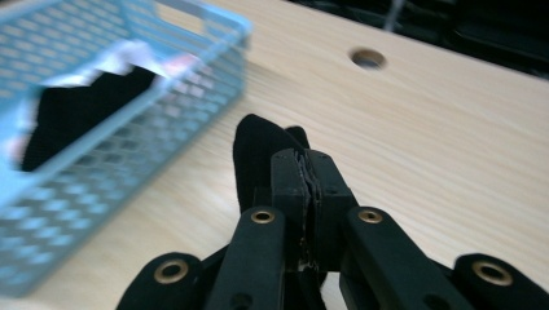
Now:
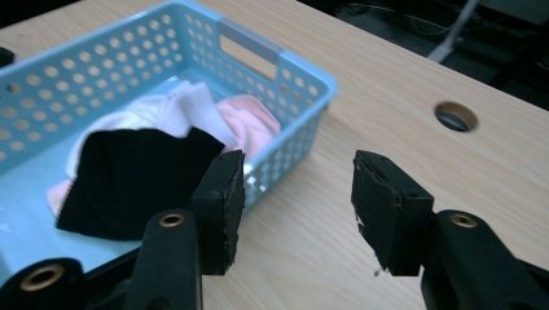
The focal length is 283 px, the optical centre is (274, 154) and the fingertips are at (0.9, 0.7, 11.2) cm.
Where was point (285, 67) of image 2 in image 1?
[209, 18]
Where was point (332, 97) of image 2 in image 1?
[247, 32]
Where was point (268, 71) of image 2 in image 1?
[199, 28]
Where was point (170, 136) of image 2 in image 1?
[117, 75]
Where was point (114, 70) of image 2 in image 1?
[72, 34]
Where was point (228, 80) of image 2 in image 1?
[169, 46]
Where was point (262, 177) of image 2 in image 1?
[196, 103]
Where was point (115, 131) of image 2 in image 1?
[71, 88]
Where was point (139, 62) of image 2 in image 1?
[94, 29]
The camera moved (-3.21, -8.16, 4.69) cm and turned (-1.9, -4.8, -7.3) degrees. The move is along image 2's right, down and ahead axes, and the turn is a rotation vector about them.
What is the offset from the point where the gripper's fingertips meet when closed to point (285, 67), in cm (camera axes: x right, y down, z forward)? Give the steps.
Match in image 1: (209, 18)
Lens distortion: small
With the camera's turn undone = (209, 18) rotated by (1.9, 4.8, 7.3) degrees = (251, 2)
Shift in y = 2 − 67 = -65 px
Pixels from centre = 2 − 154 = -152 px
Depth = (focal length × move down − pixels from centre × move ahead) / shift = (283 × (-8.16) − (-152) × 4.69) / (-65) = (-2309.28 − (-712.88)) / (-65) = -1596.4 / (-65) = 24.6 cm
Right of the camera = (x − centre x) × depth / focal length = (285 − 274) × 24.6 / 283 = 1.0 cm
Down from the camera = (y − centre y) × depth / focal length = (67 − 154) × 24.6 / 283 = -7.6 cm
Offset = (right, down, depth) − fingertips = (1.0, -7.6, 24.6) − (0.9, 0.7, 11.2) = (0.1, -8.3, 13.4) cm
Is that point where the fingertips would close? no
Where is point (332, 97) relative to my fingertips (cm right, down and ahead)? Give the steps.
Match in image 1: (247, 32)
Lens distortion: small
With the camera's turn undone = (247, 32) rotated by (1.9, 4.8, 7.3) degrees = (287, 20)
Shift in y = 20 − 97 = -77 px
Pixels from centre = 20 − 154 = -134 px
Depth = (focal length × move down − pixels from centre × move ahead) / shift = (283 × (-8.16) − (-134) × 4.69) / (-77) = (-2309.28 − (-628.46)) / (-77) = -1680.82 / (-77) = 21.8 cm
Right of the camera = (x − centre x) × depth / focal length = (332 − 274) × 21.8 / 283 = 4.5 cm
Down from the camera = (y − centre y) × depth / focal length = (97 − 154) × 21.8 / 283 = -4.4 cm
Offset = (right, down, depth) − fingertips = (4.5, -4.4, 21.8) − (0.9, 0.7, 11.2) = (3.6, -5.1, 10.6) cm
Is that point where the fingertips would close? no
